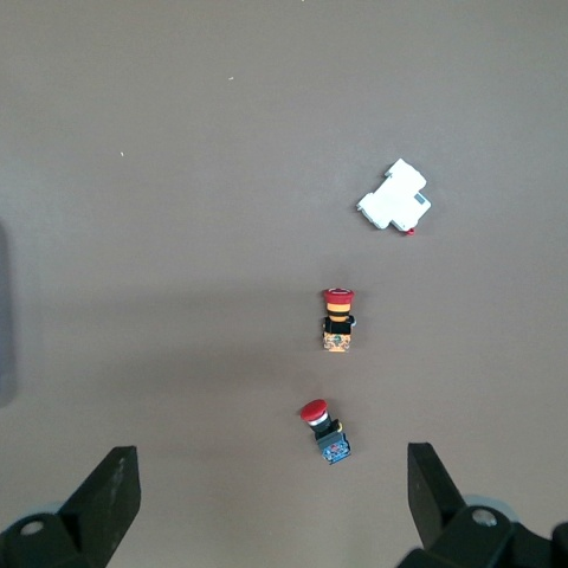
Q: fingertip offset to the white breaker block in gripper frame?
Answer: 0.120 m to the right, 0.119 m up and 0.391 m forward
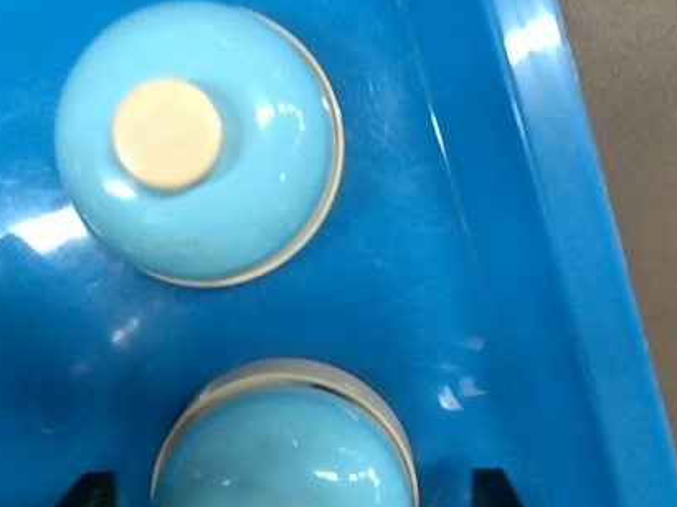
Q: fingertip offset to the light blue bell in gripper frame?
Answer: 0.000 m to the left, 0.021 m up and 0.037 m back
